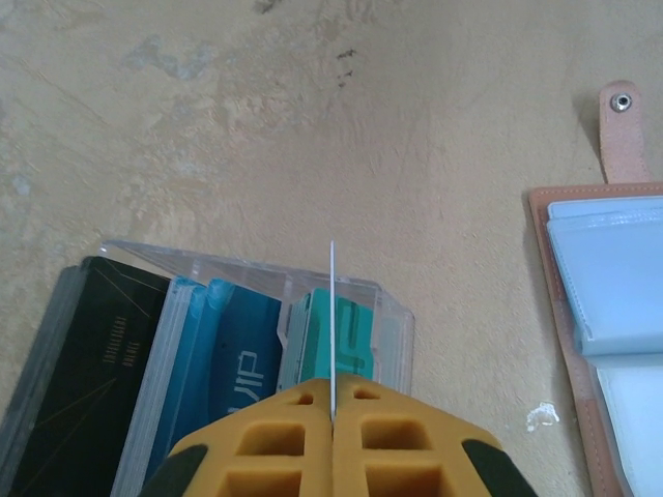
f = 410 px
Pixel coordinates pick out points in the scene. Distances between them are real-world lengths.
- the point at x=159, y=463 / the point at x=435, y=249 distance: 0.147 m
- the point at x=318, y=121 vs the point at x=31, y=417 nearer camera: the point at x=31, y=417
- farther object (the point at x=507, y=117 | the point at x=80, y=65): the point at x=80, y=65
